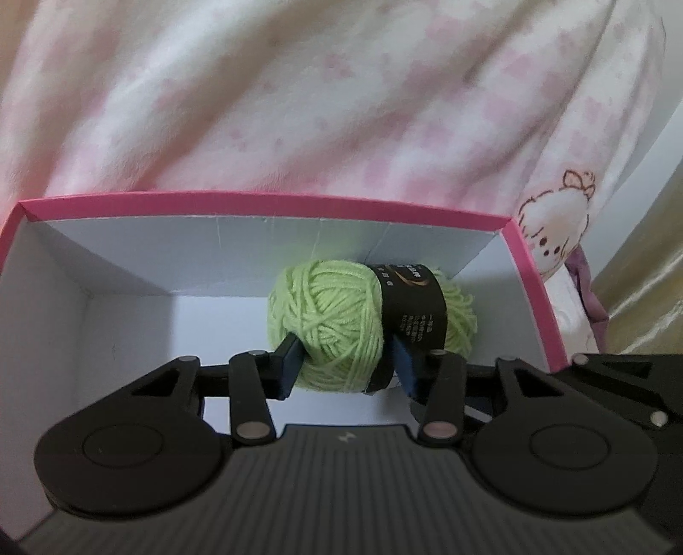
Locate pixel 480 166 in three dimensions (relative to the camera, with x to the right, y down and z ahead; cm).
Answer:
(7.7, -5.6, 16.5)

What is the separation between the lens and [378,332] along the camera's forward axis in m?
0.144

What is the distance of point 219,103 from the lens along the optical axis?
12.2 centimetres

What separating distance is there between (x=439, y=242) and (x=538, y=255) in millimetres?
107

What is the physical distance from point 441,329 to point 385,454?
0.106 m

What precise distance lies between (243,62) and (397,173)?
0.097 m

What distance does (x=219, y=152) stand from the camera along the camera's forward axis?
0.140 m

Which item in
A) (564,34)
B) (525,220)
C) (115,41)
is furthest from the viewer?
(525,220)

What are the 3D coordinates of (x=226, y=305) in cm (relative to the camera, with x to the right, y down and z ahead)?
(-8.2, 2.8, 21.0)

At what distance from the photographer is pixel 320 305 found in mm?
144

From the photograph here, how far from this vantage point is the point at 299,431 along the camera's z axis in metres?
0.059

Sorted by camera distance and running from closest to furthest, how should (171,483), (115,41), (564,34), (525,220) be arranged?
1. (171,483)
2. (115,41)
3. (564,34)
4. (525,220)

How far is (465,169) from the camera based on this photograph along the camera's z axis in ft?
0.541

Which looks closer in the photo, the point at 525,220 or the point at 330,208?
the point at 330,208

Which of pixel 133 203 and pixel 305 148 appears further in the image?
pixel 305 148

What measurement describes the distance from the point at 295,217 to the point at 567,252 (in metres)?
0.230

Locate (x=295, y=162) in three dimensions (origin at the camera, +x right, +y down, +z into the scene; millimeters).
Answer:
(-25, -51, 153)

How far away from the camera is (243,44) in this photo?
105 millimetres

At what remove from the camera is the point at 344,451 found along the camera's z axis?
0.175 feet

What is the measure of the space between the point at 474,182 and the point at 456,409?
14.2 centimetres

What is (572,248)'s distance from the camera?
0.754 ft

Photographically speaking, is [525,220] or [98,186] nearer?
[98,186]
